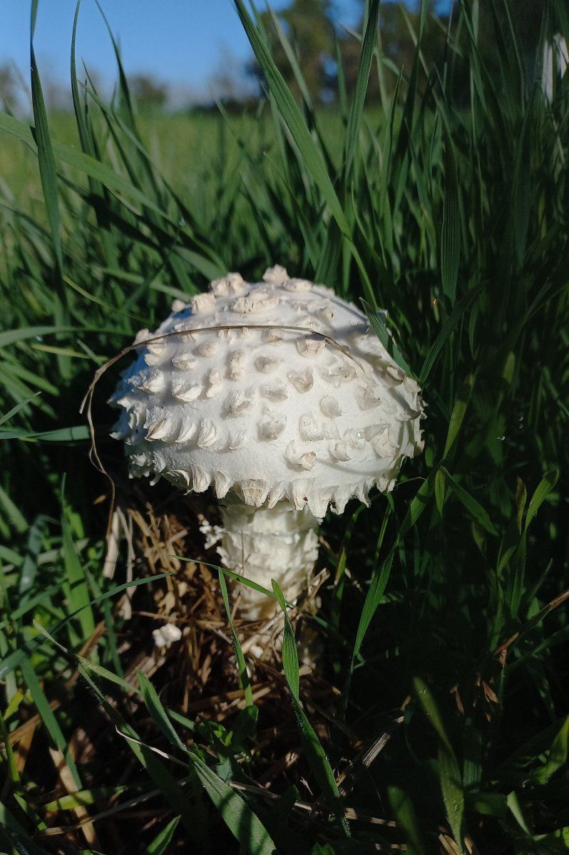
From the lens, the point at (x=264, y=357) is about 211 mm away.
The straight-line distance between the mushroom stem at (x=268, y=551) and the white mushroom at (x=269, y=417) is 75 mm.
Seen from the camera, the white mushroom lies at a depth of 206 mm.
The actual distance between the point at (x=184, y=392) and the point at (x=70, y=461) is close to 105 mm.
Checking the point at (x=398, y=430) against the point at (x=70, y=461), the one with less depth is the point at (x=398, y=430).
